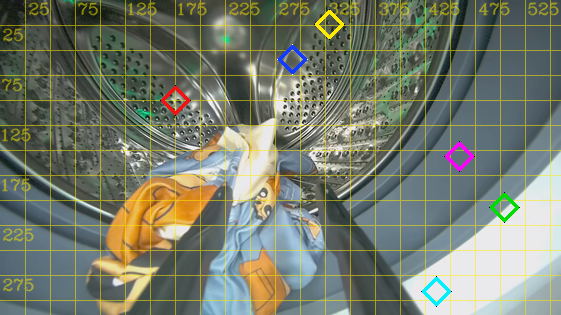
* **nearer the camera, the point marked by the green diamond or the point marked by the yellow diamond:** the point marked by the green diamond
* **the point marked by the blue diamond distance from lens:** 0.384 meters
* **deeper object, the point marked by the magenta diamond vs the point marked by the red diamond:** the point marked by the red diamond
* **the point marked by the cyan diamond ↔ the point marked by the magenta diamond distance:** 0.113 meters
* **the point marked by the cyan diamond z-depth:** 0.159 meters
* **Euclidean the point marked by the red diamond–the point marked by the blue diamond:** 0.236 meters
